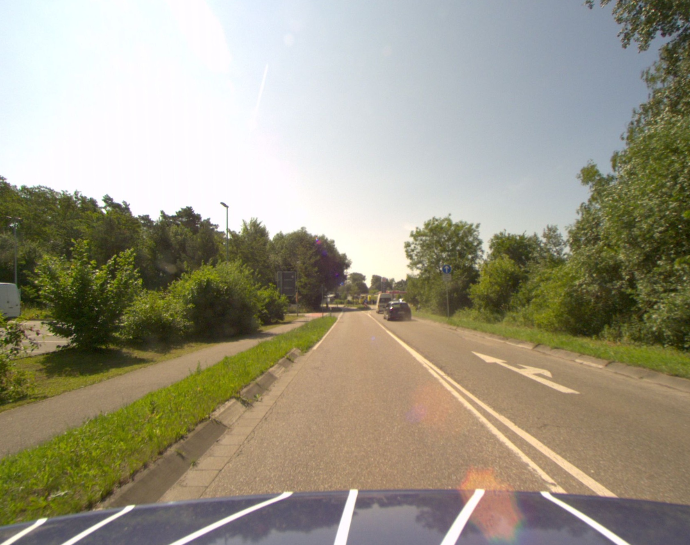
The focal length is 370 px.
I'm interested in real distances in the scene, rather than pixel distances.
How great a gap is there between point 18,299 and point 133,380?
21.4 m

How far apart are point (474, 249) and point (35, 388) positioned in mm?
35311

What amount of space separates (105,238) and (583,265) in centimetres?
5216

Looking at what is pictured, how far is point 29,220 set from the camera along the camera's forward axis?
2301 inches

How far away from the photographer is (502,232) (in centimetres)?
3930

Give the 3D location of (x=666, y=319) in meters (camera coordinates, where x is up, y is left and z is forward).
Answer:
(-1.14, -7.82, 8.80)

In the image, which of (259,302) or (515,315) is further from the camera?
(259,302)

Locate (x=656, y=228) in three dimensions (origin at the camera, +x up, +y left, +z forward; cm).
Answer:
(120, -863, 1025)

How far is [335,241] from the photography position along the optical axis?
239ft

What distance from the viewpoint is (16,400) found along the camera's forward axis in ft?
24.0

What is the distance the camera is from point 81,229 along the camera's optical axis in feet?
172

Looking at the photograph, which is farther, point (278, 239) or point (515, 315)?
point (278, 239)

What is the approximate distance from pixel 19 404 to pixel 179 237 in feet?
193

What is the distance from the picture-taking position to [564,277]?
14.5 meters

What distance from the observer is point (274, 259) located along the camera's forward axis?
213 feet

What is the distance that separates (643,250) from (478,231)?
1124 inches

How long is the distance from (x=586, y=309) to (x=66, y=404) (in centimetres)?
1555

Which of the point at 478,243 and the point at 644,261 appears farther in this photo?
the point at 478,243

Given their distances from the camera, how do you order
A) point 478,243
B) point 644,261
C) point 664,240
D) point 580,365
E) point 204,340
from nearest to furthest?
point 580,365 < point 664,240 < point 644,261 < point 204,340 < point 478,243

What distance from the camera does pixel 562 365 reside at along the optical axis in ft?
28.0

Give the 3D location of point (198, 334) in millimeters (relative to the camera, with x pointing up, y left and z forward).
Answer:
(-3183, 7385, 18836)

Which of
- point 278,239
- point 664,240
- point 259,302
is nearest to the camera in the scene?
point 664,240

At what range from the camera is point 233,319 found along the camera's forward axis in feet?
61.6
